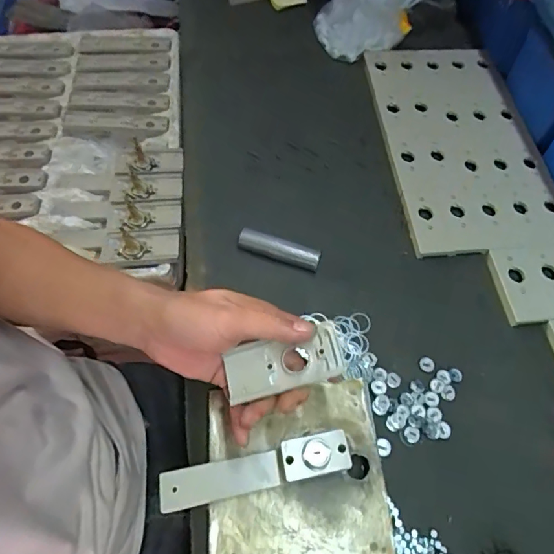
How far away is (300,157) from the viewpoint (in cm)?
59.0

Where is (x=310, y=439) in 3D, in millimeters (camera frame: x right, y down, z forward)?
(28, 129, 368)

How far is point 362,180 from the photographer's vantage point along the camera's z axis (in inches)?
22.85

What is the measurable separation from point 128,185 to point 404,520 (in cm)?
51.6

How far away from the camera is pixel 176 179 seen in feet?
2.069

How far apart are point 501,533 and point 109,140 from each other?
2.365 feet

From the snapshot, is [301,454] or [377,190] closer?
[301,454]

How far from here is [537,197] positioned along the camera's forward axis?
0.561 meters

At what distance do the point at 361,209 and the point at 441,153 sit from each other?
0.144m

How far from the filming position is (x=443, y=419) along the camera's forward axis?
17.23 inches

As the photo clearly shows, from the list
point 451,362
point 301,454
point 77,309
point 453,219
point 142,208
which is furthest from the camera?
point 142,208

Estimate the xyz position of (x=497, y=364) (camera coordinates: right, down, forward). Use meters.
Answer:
(0.235, 0.092, 0.469)

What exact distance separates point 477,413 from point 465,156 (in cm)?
34.0

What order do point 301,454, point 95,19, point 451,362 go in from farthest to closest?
point 95,19, point 451,362, point 301,454

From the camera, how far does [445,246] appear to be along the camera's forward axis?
0.522m

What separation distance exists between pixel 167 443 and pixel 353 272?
1.005ft

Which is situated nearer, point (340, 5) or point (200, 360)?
point (200, 360)

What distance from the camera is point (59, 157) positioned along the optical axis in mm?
684

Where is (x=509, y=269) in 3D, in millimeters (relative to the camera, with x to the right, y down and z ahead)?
(274, -9, 511)

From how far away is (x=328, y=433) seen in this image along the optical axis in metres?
0.374

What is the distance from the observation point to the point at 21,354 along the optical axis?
0.466 meters

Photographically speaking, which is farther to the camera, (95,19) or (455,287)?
(95,19)

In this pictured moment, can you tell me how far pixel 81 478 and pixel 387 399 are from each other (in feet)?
0.961
